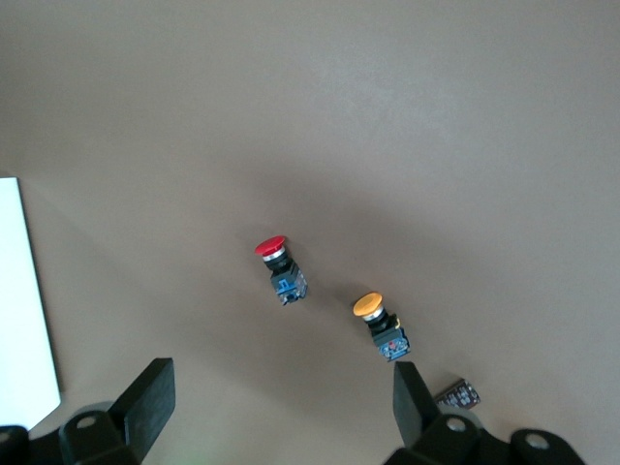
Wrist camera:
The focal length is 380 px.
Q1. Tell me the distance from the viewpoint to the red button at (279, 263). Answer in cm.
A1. 44

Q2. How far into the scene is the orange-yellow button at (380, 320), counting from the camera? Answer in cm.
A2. 45

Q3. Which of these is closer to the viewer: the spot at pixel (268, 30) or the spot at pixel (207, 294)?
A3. spot at pixel (268, 30)

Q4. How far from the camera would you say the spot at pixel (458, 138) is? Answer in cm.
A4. 41

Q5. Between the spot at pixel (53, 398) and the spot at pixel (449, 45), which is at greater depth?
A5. spot at pixel (53, 398)

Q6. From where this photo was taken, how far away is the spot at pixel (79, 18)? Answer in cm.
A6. 44

